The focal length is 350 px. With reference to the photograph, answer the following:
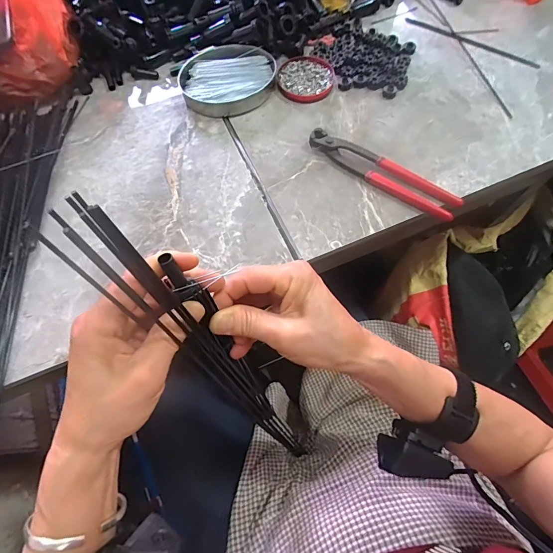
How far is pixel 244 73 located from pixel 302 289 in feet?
1.29

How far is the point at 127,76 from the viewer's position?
523 millimetres

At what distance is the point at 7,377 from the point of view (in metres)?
0.36

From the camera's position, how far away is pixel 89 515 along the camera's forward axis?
0.753 ft

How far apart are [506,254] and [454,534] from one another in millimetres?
565

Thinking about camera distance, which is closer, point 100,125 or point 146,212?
point 146,212

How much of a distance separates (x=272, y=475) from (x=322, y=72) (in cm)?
56.7

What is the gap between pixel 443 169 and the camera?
0.45m

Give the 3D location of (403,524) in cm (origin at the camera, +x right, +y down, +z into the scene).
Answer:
(12.4, 24.2, 34.6)

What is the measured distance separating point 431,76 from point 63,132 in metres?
0.52

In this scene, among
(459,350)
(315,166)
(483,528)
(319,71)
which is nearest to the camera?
(483,528)

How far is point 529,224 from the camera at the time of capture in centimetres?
72.4

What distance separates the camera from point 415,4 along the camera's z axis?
22.89 inches

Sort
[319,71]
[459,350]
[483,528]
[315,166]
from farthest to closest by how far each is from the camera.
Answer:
1. [459,350]
2. [319,71]
3. [315,166]
4. [483,528]

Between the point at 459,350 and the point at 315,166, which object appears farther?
the point at 459,350

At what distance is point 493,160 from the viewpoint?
45.2 centimetres

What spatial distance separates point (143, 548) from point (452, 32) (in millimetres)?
716

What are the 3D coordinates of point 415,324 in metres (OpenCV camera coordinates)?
(0.246, 0.085, 0.625)

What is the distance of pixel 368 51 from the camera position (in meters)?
0.52

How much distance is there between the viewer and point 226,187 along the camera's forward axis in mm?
447

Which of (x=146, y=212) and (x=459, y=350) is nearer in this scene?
(x=146, y=212)

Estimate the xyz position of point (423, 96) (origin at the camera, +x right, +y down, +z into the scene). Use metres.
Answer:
(0.205, -0.252, 0.496)

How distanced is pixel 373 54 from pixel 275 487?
2.015ft
